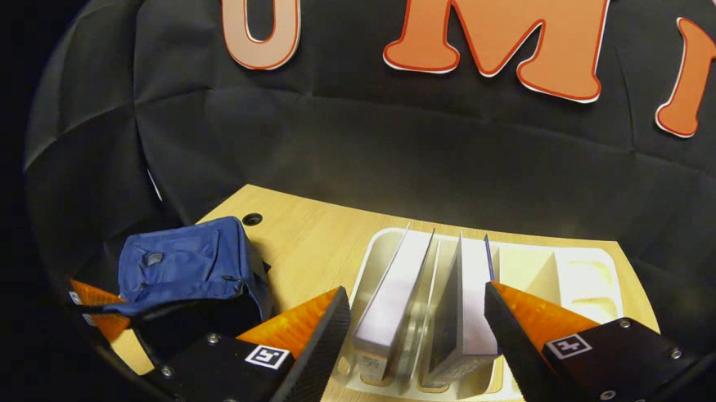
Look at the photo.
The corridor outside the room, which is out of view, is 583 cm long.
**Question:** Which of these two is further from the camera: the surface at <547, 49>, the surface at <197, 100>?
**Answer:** surface at <197, 100>

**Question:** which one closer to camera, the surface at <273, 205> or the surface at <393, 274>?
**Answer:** surface at <393, 274>

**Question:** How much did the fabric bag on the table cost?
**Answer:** The photo doesn't show what the bag cost, so I can't tell.

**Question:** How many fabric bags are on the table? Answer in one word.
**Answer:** One

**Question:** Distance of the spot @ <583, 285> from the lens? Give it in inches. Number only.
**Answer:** 9.1

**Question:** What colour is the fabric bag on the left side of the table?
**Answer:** Dark blue

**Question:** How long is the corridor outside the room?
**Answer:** 583 cm

